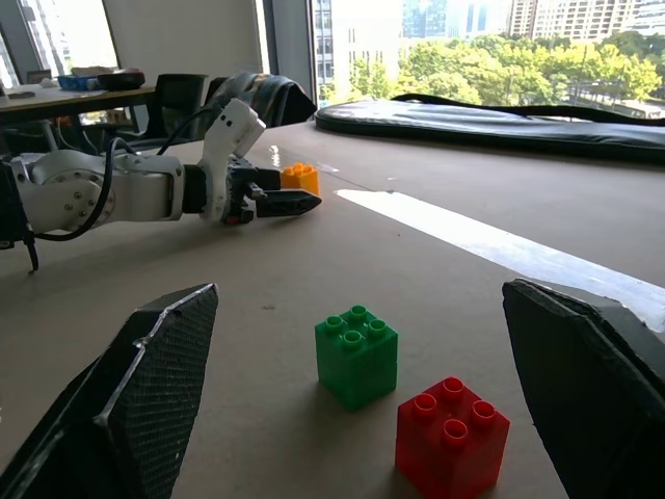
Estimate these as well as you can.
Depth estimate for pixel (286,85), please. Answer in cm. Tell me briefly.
From the viewpoint of this photo, pixel (286,85) is 104.0 centimeters away.

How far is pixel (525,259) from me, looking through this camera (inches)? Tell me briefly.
Relative to the camera, pixel (525,259) sits at a depth of 13.2 inches.

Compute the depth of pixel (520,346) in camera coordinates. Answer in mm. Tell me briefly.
Seen from the camera, pixel (520,346) lies at a depth of 91 millimeters.

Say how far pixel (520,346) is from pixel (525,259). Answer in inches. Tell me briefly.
The Euclidean distance from pixel (520,346) to pixel (525,259) measures 10.7 inches.

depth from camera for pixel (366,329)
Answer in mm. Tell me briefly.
Pixel (366,329) appears at a camera distance of 212 millimeters.

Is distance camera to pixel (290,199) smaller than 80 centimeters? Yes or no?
Yes

